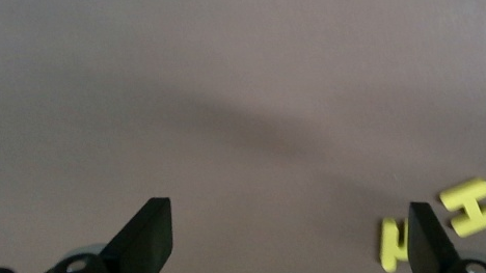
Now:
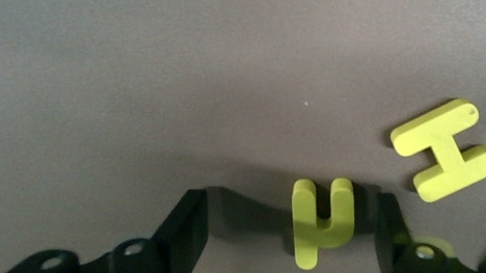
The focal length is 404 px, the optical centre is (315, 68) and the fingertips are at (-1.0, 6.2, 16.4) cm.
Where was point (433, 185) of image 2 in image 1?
[464, 227]
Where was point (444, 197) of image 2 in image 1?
[471, 235]
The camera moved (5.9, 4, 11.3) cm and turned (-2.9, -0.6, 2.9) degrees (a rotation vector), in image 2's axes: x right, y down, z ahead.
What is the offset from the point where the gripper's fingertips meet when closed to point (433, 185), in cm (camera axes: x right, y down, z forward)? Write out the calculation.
Match in image 1: (464, 227)
Lens distortion: small
With the camera's turn undone = (464, 227) rotated by (2.9, 0.6, -2.9) degrees = (473, 197)
Shift in x = 473 − 433 = 40 px
Pixels from centre = 473 − 315 = 158 px
Depth = (focal length × move right − pixels from centre × move ahead) / shift = (404 × 5.9 − 158 × 11.3) / 40 = (2383.6 − 1785.4) / 40 = 598.2 / 40 = 15.0 cm
Right of the camera = (x − centre x) × depth / focal length = (433 − 315) × 15.0 / 404 = 4.4 cm
Down from the camera = (y − centre y) × depth / focal length = (185 − 68) × 15.0 / 404 = 4.3 cm
Offset = (right, down, depth) − fingertips = (4.4, 4.3, 15.0) − (-1.0, 6.2, 16.4) = (5.4, -1.9, -1.4) cm
Would closing now pinch that exact spot? no
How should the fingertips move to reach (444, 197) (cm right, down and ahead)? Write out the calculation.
Match in image 1: (471, 235)
Lens distortion: small, but there's too little parallax to triangulate reliably
Depth ≈ 15.4 cm
Right of the camera = (x − centre x) × depth / focal length = (444 − 315) × 15.4 / 404 = 4.9 cm
Down from the camera = (y − centre y) × depth / focal length = (197 − 68) × 15.4 / 404 = 4.9 cm
Offset = (right, down, depth) − fingertips = (4.9, 4.9, 15.4) − (-1.0, 6.2, 16.4) = (5.9, -1.3, -1.0) cm
Would closing now pinch that exact spot? no
